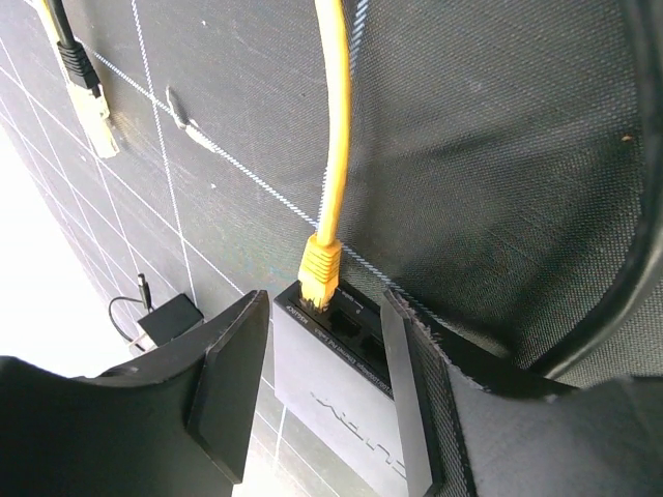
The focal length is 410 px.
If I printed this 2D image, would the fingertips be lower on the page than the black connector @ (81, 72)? yes
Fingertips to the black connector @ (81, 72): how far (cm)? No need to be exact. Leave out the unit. 18
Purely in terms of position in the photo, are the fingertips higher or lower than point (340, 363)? higher
